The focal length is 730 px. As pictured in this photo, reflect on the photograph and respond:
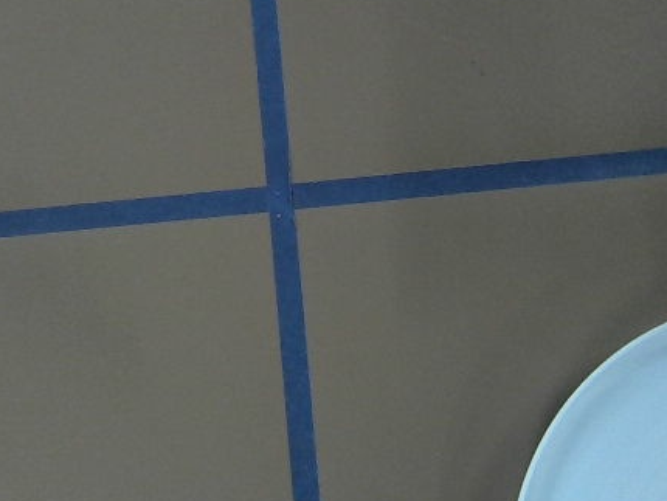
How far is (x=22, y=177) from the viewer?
0.920 ft

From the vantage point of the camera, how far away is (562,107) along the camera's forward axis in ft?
0.963

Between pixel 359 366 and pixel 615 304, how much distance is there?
0.101 meters

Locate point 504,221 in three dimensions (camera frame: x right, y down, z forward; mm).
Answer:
(66, -11, 289)

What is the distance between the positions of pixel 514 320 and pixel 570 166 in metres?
0.064

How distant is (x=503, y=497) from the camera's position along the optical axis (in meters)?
0.280

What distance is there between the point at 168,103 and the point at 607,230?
178mm

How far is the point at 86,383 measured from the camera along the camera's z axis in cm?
27.5

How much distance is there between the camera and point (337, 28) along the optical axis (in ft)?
0.957

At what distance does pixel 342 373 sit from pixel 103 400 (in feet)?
0.303

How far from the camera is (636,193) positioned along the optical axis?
292 millimetres

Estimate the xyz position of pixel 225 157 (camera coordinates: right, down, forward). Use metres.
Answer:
(-0.042, -0.037, 0.285)

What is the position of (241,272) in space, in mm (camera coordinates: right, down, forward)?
(-36, 8, 282)

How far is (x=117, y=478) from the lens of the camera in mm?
272

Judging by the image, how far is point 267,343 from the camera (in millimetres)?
280

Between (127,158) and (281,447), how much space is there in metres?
0.127

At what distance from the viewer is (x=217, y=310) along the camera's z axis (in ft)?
0.919

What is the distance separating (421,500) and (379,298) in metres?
0.078
